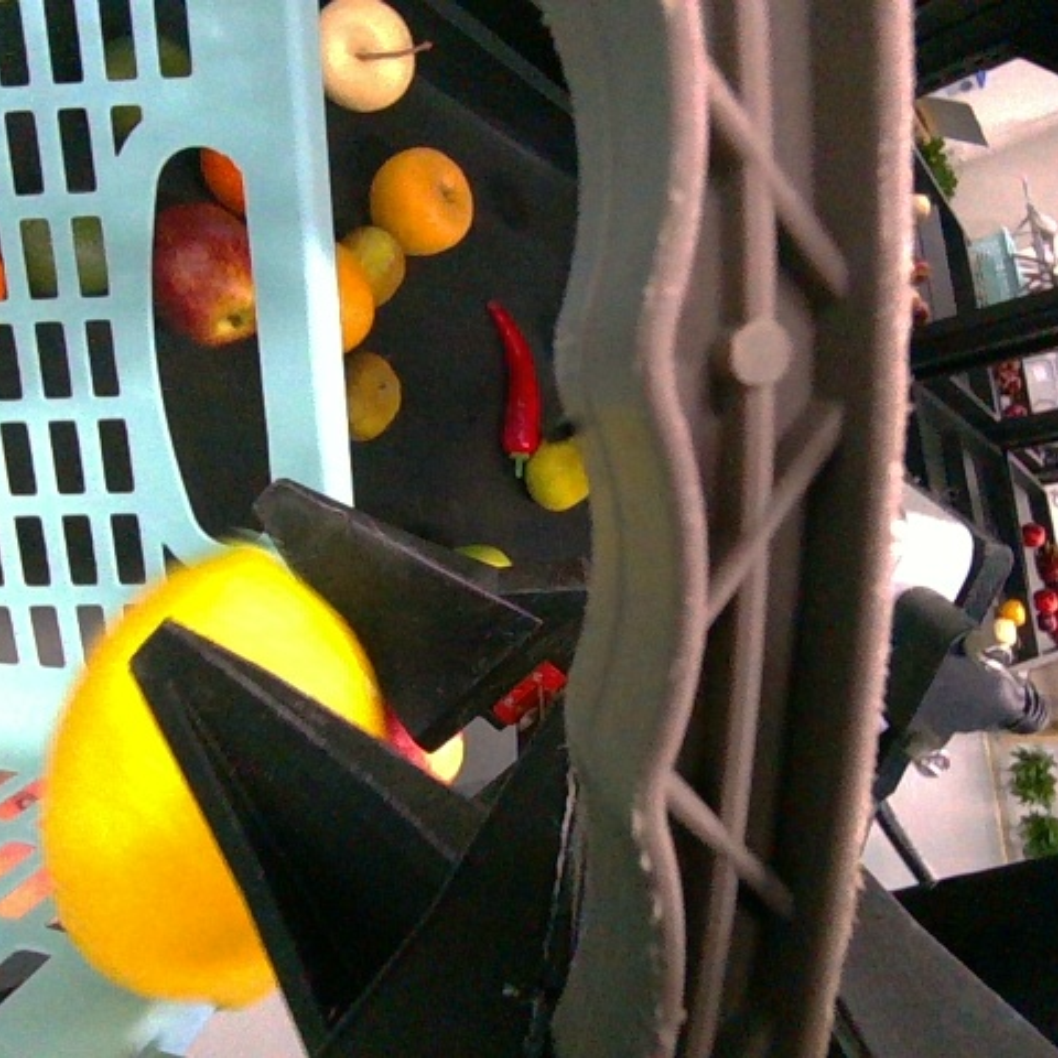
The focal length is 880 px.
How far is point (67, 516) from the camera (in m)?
0.260
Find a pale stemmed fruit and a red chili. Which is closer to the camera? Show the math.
Pale stemmed fruit: at (369, 47), depth ≈ 63.1 cm
Red chili: at (521, 382), depth ≈ 79.4 cm
Compare the depths: 63.1 < 79.4
Answer: pale stemmed fruit
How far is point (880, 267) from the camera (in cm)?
6.1
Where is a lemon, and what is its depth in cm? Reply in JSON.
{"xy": [155, 794], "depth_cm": 13.4}
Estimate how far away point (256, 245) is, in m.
0.219
